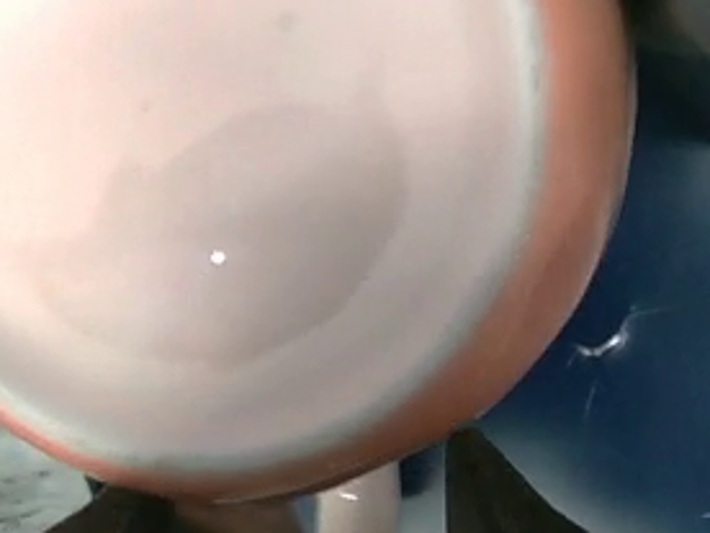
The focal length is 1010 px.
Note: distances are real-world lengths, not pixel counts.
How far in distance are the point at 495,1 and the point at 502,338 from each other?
0.101 ft

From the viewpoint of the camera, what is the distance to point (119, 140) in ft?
0.30

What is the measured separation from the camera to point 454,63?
0.09 m

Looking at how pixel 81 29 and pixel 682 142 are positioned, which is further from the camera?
pixel 682 142

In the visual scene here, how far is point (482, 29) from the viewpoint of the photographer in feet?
0.30

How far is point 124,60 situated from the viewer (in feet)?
0.29

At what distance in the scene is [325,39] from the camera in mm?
91

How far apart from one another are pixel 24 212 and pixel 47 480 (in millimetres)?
134

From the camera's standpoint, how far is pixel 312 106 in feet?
0.30

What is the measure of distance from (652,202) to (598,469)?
0.160 ft

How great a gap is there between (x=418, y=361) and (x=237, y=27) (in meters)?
0.03

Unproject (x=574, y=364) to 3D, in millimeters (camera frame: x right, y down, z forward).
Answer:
(39, 17, 178)

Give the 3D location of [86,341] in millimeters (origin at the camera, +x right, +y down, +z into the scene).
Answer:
(-25, 7, 93)

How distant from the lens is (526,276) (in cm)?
9.5

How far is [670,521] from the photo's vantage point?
17.8 centimetres

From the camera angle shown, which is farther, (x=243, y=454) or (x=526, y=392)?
(x=526, y=392)

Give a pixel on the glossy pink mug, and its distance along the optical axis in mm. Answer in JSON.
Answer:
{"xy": [219, 86], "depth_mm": 91}
